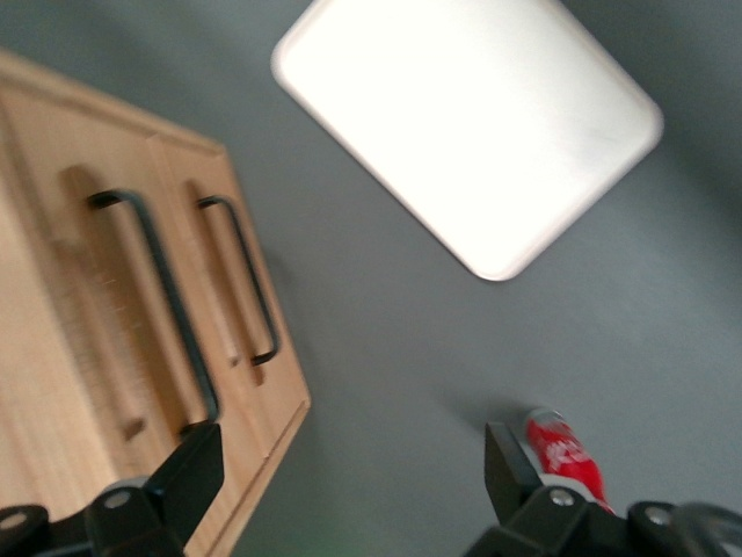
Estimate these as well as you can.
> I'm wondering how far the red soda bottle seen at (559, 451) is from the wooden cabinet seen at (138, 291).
43.5 centimeters.
